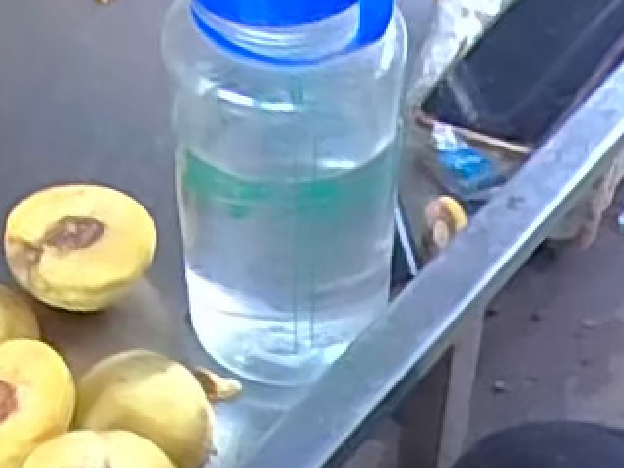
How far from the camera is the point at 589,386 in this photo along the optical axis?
102.0cm

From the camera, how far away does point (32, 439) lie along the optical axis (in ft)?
1.493

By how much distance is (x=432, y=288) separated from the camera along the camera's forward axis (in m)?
0.494

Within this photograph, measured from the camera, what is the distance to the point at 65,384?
0.477 meters

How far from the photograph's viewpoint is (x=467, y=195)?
601 mm

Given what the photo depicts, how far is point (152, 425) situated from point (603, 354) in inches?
25.65

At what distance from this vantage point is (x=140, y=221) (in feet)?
1.785

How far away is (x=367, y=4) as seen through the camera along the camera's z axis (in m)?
0.370

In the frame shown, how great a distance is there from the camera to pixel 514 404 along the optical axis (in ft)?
3.277

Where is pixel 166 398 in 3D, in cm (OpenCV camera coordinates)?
(-6.1, 6.8, 48.2)

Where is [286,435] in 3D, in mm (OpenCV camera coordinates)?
(-10, 79, 450)

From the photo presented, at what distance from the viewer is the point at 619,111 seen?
56.7cm

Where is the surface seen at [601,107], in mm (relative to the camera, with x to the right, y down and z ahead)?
(144, -63, 574)
